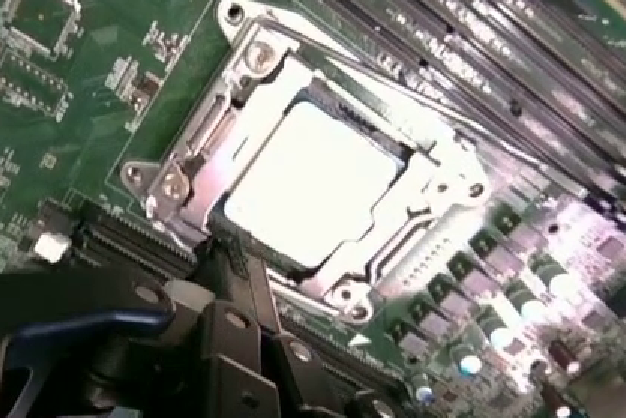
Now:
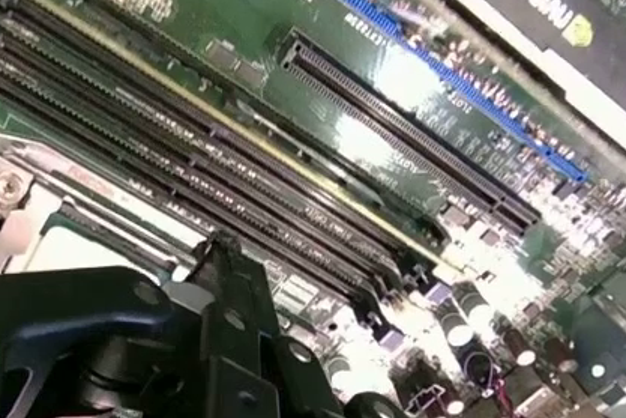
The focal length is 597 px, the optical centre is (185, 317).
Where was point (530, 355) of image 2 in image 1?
out of view
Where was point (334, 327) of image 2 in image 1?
[555, 228]
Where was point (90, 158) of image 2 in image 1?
[346, 29]
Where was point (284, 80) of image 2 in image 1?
out of view
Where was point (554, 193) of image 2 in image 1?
out of view
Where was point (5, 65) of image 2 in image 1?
out of view
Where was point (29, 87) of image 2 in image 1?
out of view
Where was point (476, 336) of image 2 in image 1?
out of view
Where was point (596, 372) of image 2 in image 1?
out of view
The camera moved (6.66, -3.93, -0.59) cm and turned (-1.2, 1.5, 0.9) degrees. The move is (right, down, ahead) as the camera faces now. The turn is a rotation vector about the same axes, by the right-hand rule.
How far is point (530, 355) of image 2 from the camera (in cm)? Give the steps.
Same point in image 1: out of view, so can't triangulate
Estimated depth ≈ 19.8 cm
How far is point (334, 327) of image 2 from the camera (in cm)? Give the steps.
Same point in image 1: (555, 228)
Lens distortion: small
With the camera's turn undone = (555, 228) rotated by (1.2, -1.5, -0.9) degrees = (533, 211)
Parallax in x = 533 - 334 = 199 px
Pixels from centre = 533 - 185 = 348 px
Depth = (focal length × move right - pixels from centre × move ahead) / parallax = (597 × 6.66 - 348 × (-0.59)) / 199 = (3976.02 - (-205.32)) / 199 = 4181.34 / 199 = 21.0 cm
